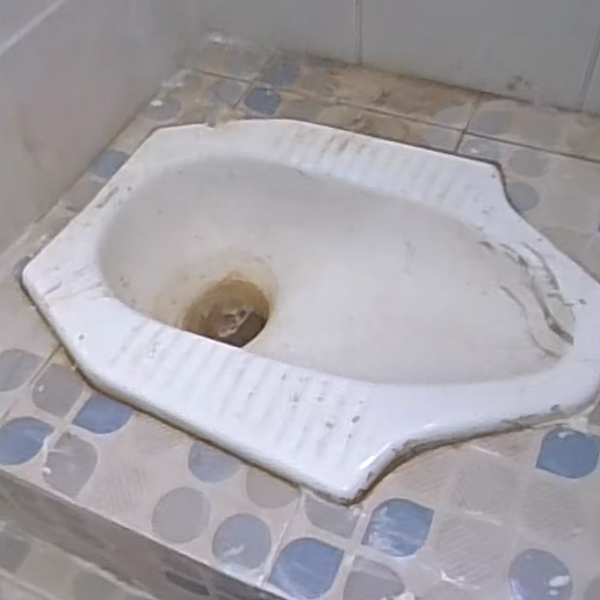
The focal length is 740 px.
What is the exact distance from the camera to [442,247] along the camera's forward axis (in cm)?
68.2

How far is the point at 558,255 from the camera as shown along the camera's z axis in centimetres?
63.8

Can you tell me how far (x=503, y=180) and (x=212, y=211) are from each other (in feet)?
0.982

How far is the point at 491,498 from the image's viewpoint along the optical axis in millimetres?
526

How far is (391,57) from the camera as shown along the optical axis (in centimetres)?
83.0

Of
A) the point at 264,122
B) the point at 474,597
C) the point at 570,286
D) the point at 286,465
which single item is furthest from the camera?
the point at 264,122

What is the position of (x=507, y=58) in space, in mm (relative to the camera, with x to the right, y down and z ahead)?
(219, -255, 774)

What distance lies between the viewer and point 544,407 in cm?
55.0

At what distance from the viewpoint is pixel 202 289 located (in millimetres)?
800

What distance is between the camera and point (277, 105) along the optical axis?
2.657ft

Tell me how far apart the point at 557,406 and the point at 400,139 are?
13.39 inches

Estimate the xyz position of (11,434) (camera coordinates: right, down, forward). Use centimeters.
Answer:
(-22.4, 10.5, 57.9)

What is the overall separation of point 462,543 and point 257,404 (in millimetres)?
181

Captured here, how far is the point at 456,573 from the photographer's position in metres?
0.492

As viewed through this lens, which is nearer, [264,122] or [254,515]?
[254,515]

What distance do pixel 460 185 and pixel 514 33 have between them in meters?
0.179

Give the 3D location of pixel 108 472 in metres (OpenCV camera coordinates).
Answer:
(-0.143, 0.129, 0.556)

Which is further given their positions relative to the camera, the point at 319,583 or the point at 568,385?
the point at 568,385

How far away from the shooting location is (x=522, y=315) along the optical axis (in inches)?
25.09

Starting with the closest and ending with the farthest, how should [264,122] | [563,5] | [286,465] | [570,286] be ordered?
[286,465]
[570,286]
[563,5]
[264,122]

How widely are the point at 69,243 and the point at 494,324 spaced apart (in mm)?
391

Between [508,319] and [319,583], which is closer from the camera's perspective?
[319,583]

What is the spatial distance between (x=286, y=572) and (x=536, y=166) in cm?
46.2
